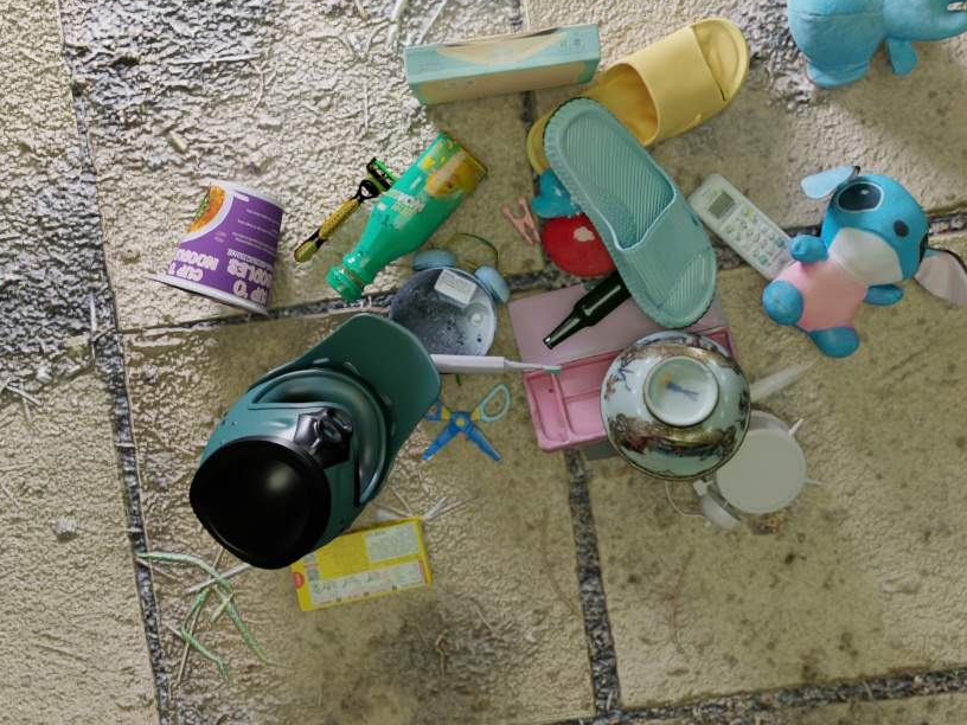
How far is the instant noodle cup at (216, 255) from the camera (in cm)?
117.4
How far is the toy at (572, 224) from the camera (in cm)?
116.7
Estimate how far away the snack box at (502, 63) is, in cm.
112.9
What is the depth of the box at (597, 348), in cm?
119.0
